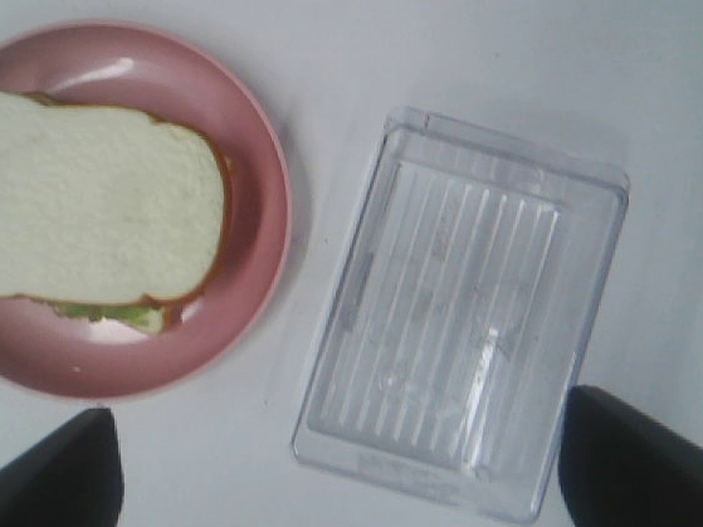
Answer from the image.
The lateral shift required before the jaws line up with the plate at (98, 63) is 12.3cm left.
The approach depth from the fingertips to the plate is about 27.4cm.
